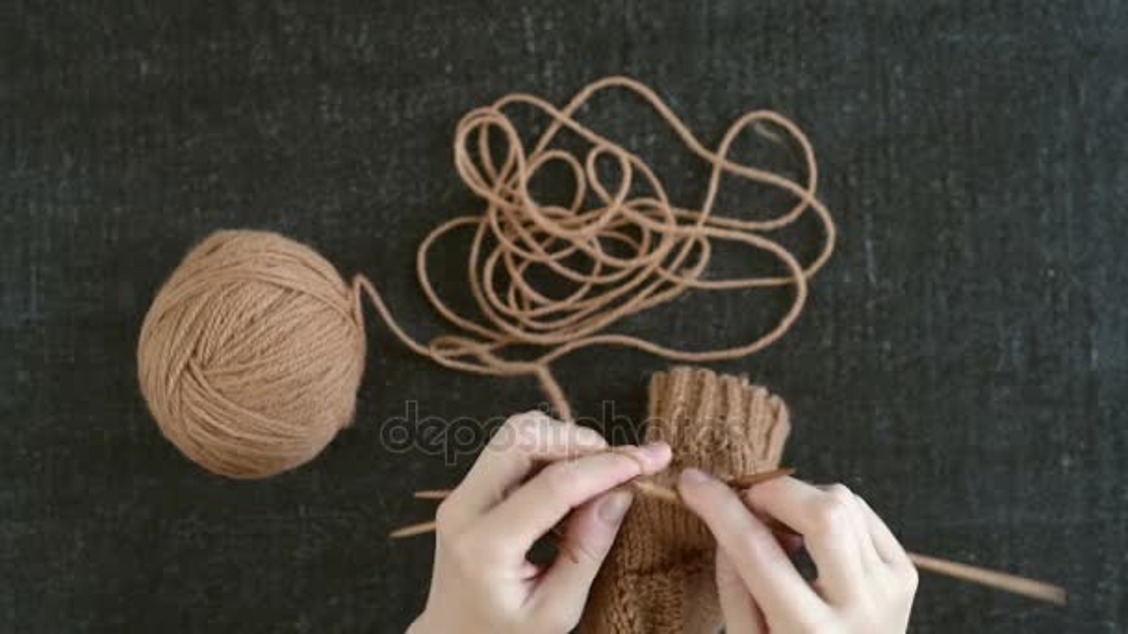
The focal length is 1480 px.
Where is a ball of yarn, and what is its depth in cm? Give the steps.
Pixel: (251, 355)
Opposite edges: (238, 477), (266, 232)
Size in pixels = √((266 − 238)² + (477 − 232)²) = 247 px
Actual size ≈ 9.3 cm
Distance from the camera = focal length × actual size / size in pixels = 1480 × 9.3 / 247 = 55.7 cm
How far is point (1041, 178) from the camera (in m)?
0.614
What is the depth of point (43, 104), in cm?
62.3
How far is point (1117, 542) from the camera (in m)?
0.608
